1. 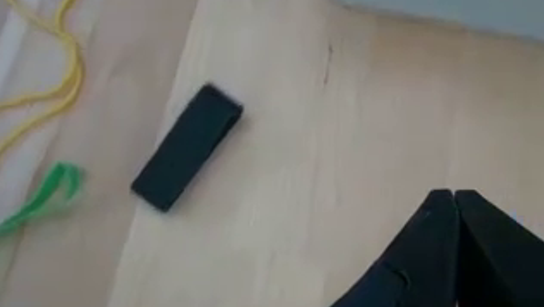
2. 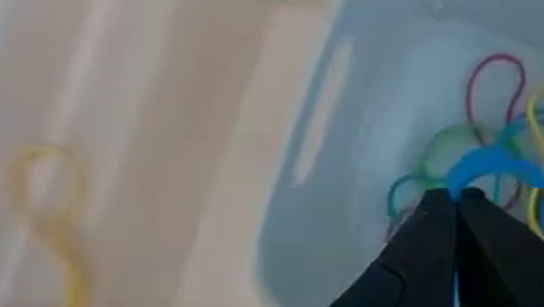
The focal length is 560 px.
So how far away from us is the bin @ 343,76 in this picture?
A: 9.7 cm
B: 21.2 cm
B
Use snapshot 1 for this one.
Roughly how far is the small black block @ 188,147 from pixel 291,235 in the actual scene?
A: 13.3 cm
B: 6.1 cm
B
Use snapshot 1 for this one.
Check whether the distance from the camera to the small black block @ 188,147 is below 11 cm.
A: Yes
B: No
B
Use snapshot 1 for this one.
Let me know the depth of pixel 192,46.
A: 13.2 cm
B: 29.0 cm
B
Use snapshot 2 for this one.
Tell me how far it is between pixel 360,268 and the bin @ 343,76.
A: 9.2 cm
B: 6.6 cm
A
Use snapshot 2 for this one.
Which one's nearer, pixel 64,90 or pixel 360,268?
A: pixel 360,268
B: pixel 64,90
A
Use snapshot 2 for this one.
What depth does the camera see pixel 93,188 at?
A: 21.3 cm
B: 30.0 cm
B
